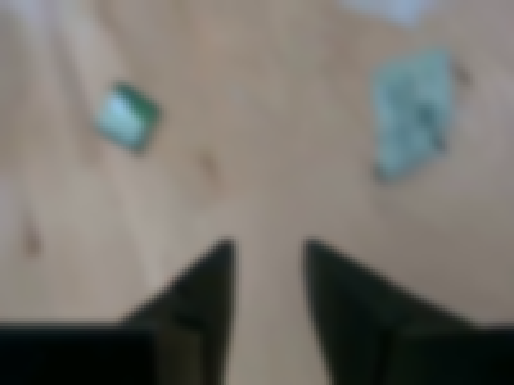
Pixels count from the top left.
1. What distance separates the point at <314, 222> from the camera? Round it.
17 centimeters
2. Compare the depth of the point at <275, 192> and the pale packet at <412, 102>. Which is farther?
the point at <275, 192>
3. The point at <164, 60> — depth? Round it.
22 centimeters
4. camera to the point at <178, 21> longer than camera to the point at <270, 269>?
yes
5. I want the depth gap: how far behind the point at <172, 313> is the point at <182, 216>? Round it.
15 centimeters
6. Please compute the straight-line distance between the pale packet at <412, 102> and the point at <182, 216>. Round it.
14 centimeters
